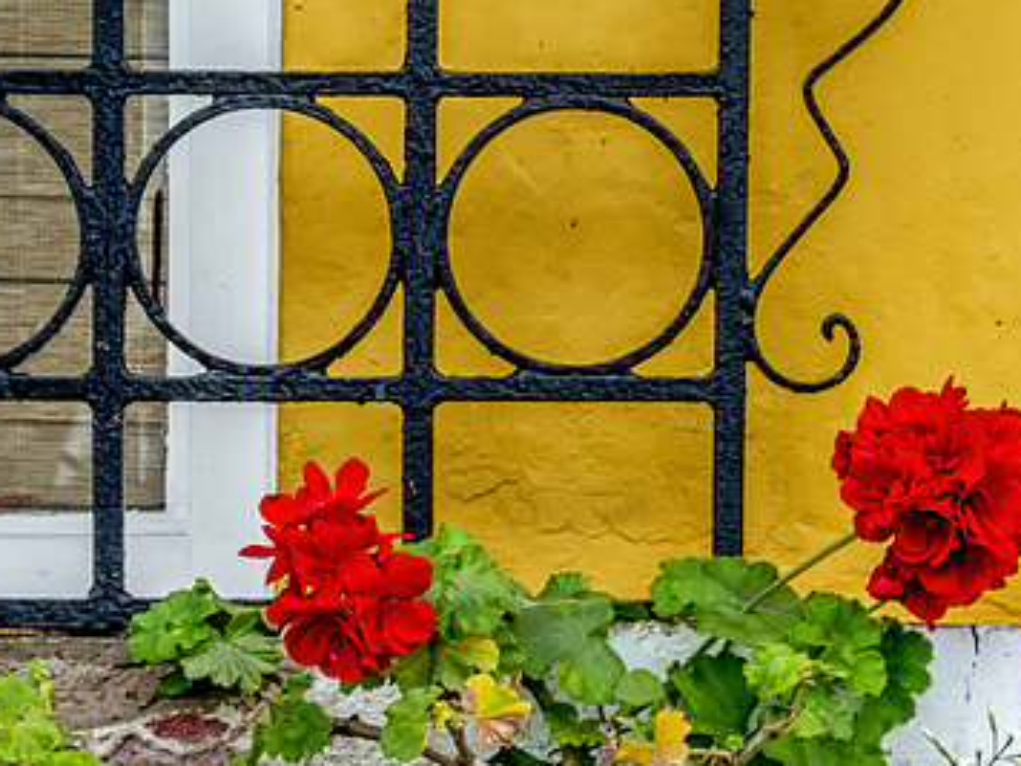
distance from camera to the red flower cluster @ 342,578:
1146 millimetres.
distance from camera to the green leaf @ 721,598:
1219 millimetres.
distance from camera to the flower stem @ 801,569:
1196 millimetres.
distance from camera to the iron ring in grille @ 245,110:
1322 millimetres.
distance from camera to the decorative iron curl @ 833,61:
1289 millimetres.
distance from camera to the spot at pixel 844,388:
1339 millimetres.
